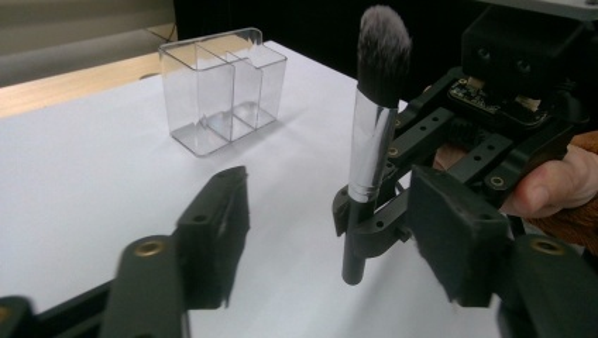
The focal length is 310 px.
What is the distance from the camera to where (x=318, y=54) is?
110.0 centimetres

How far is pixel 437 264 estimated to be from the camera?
3.10 inches

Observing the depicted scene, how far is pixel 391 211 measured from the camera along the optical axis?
132 millimetres

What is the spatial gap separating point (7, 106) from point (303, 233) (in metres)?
0.383

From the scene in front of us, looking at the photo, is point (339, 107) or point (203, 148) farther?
point (339, 107)

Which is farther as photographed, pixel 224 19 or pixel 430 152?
pixel 224 19

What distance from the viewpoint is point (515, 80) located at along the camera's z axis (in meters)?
0.151

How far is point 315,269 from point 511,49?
0.655ft

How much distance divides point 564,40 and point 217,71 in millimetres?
240

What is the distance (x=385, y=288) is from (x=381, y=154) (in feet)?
0.613

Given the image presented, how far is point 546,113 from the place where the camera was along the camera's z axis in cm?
14.9

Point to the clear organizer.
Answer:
[222,88]

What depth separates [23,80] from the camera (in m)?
1.347

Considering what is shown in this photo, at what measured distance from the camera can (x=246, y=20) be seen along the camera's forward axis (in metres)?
1.262

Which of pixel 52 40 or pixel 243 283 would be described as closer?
pixel 243 283

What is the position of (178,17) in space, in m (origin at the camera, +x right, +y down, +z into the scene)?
(-0.507, -0.638, 1.275)

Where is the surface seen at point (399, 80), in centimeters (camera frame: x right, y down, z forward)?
(2.8, -2.5, 8.6)

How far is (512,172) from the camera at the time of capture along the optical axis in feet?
0.446
